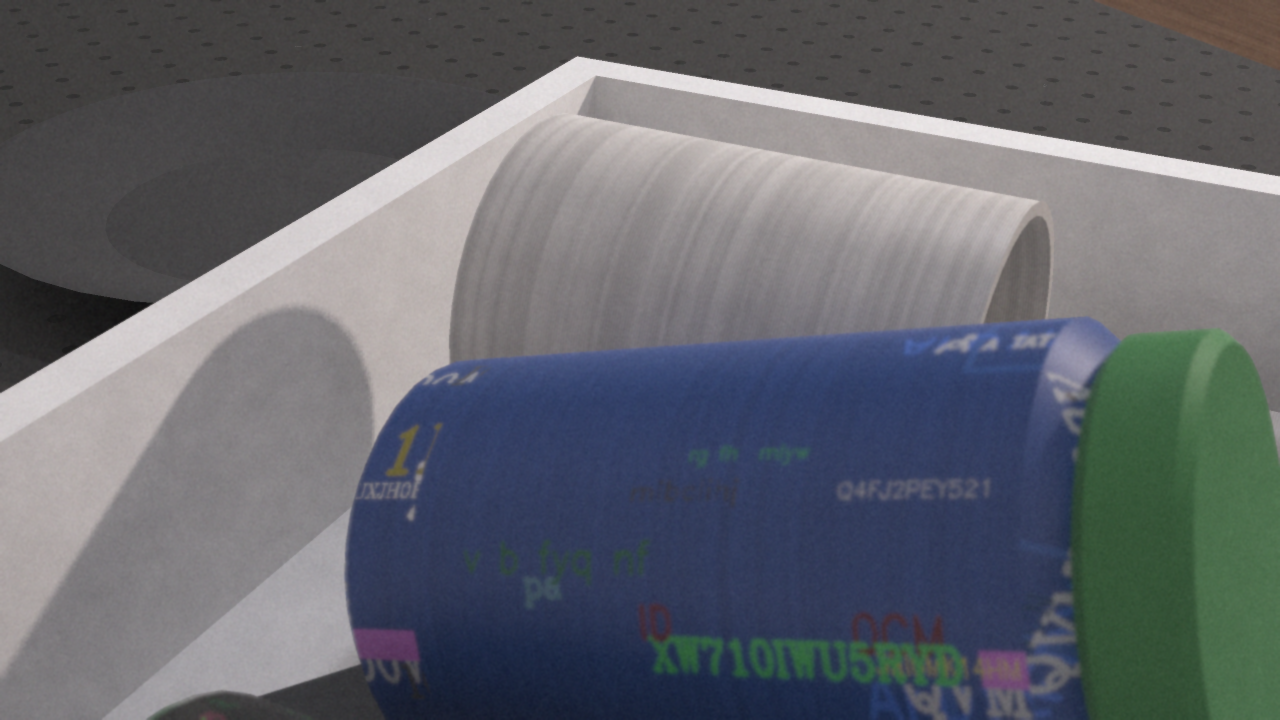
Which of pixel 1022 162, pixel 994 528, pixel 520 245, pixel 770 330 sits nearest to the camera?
pixel 994 528

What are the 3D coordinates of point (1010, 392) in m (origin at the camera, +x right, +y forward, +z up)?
(0.048, 0.216, -0.004)

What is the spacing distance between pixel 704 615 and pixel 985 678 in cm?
4.0

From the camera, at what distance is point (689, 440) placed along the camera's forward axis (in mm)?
236

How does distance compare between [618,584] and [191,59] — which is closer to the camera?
[618,584]

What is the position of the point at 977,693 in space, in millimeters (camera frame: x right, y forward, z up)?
(43, 209, -42)

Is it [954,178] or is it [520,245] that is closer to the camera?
[520,245]

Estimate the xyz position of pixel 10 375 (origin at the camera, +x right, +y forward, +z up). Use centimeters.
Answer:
(-17.8, 46.7, -0.4)

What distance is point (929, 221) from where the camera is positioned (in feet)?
1.056

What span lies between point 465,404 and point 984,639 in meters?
0.096

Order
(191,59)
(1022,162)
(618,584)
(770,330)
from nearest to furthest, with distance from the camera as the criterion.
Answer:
(618,584)
(770,330)
(1022,162)
(191,59)

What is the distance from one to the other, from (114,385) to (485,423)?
9.6 cm

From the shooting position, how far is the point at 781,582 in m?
0.221

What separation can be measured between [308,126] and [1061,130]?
29.5 cm

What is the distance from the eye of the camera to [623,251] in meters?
0.334

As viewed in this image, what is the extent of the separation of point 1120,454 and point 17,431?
19.3 cm

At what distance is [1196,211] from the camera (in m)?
0.414

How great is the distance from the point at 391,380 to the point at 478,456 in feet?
0.524

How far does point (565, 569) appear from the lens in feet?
0.784

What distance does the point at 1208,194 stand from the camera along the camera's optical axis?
41.1 centimetres

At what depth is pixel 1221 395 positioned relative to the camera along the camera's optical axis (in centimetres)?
21.7

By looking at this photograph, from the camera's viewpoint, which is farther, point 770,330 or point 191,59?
point 191,59

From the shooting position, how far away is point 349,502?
1.325 feet
